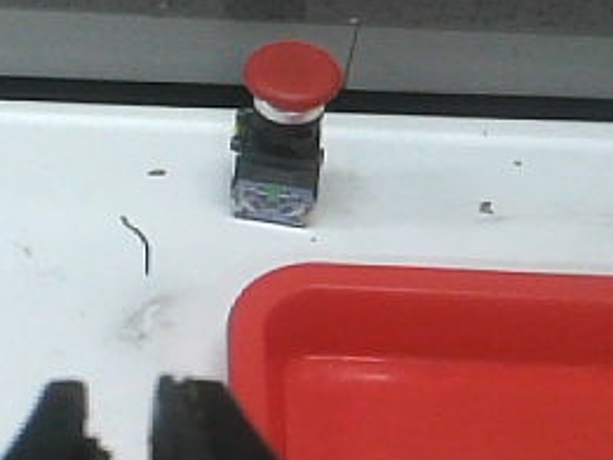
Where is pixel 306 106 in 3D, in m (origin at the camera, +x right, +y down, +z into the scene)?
(0.000, -0.048, 0.454)

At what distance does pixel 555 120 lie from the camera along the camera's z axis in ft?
1.91

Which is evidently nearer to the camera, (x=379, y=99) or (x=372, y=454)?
(x=372, y=454)

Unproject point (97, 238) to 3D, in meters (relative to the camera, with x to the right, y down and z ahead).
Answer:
(-0.089, 0.004, 0.485)

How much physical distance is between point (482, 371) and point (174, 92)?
201 mm

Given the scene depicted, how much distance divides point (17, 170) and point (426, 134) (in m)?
0.20

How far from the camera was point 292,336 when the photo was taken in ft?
1.46

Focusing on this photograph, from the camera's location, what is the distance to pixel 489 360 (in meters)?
0.46

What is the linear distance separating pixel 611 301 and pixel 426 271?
69mm

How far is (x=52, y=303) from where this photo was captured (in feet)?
1.50

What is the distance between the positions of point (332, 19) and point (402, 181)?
0.08 meters

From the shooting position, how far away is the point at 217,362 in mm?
449

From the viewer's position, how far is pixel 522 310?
45.4 cm

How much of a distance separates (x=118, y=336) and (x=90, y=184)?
0.286 feet

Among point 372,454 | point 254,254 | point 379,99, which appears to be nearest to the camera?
point 372,454

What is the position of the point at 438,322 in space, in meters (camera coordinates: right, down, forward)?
(0.049, 0.035, 0.453)

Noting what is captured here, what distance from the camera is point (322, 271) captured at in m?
0.45

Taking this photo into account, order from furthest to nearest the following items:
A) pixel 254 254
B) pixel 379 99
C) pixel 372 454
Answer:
pixel 379 99, pixel 254 254, pixel 372 454

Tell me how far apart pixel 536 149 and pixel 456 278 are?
0.13 m

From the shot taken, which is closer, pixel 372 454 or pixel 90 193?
pixel 372 454

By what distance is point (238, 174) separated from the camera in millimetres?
485

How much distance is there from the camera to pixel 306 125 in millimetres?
465
